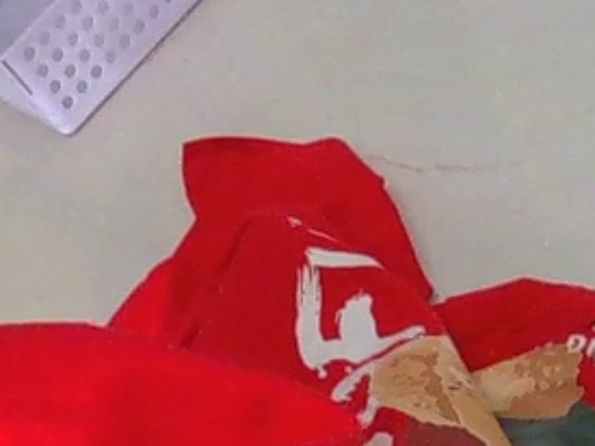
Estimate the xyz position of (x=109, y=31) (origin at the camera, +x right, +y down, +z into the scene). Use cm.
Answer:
(-12.7, -12.7, 57.7)

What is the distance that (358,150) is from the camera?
1.537 ft

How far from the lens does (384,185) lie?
0.443 meters

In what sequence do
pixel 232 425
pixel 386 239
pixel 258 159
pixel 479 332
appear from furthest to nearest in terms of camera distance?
pixel 258 159, pixel 386 239, pixel 479 332, pixel 232 425

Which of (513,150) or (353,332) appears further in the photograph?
(513,150)

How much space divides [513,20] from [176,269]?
0.220 meters

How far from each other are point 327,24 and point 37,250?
227mm

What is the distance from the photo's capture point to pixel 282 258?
1.234 feet

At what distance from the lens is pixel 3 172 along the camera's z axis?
0.600 meters

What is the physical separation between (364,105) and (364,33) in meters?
0.060

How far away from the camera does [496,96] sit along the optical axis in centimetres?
45.4

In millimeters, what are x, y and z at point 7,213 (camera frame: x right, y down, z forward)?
(-197, -8, 565)

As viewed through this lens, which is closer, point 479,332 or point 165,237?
point 479,332

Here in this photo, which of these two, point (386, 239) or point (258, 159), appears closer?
point (386, 239)

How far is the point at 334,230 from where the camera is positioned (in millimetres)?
399

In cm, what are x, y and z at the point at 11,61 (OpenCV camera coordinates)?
(-18.0, -10.2, 53.3)

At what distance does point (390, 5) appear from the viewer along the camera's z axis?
0.534 meters

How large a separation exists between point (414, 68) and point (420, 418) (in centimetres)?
25.9

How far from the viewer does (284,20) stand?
1.865ft

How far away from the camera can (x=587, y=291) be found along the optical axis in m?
0.342

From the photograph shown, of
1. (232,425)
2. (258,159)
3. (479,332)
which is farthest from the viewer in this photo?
(258,159)

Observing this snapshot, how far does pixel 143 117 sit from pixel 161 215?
0.096m

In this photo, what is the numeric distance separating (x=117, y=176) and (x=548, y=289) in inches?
11.48
